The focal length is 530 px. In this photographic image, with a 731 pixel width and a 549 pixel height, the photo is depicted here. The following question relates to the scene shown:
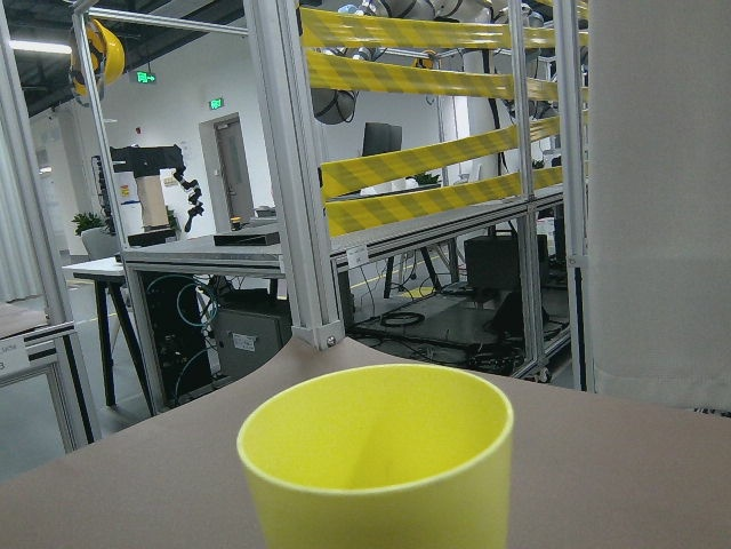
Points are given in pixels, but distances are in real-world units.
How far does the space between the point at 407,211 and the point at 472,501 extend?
5.117 feet

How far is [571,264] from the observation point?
0.94 metres

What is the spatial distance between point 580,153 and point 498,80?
1330 mm

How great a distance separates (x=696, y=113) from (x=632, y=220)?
0.17 metres

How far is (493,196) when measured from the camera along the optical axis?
2.08 meters

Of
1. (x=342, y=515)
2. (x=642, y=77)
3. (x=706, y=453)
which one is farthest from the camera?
(x=642, y=77)

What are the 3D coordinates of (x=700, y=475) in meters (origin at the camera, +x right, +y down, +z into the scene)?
(0.164, 0.097, 0.259)

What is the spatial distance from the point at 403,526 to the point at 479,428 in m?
0.04

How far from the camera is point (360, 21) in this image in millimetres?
1485

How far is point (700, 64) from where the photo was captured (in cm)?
74.7

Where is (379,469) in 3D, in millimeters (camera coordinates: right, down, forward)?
(5, 64, 176)

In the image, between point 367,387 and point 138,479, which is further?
point 138,479

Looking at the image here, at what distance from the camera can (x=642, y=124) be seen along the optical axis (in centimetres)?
80.7

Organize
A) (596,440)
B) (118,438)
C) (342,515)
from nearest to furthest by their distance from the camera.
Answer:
(342,515) < (596,440) < (118,438)

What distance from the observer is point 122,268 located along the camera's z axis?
227.9 cm

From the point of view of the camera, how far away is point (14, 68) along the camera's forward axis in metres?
0.85

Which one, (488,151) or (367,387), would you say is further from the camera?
(488,151)

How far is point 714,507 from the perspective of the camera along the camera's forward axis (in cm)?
23.5

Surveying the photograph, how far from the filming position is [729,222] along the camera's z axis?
765 mm

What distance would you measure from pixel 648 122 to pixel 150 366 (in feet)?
6.80

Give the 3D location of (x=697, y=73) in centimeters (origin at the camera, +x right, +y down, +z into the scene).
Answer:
(47.4, -29.0, 75.3)

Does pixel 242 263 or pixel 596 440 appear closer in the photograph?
pixel 596 440

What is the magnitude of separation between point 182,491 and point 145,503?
0.02 metres
